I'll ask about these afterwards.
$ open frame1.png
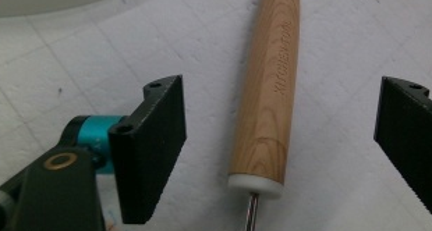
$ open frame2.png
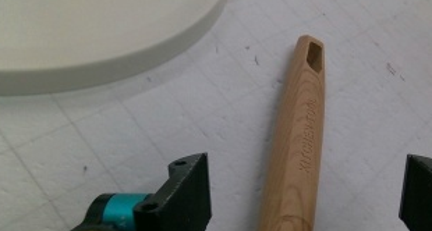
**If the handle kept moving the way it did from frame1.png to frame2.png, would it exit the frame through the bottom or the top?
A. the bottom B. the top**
A. the bottom

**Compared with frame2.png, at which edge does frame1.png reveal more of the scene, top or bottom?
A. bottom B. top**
A. bottom

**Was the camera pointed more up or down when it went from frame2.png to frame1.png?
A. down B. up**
A. down

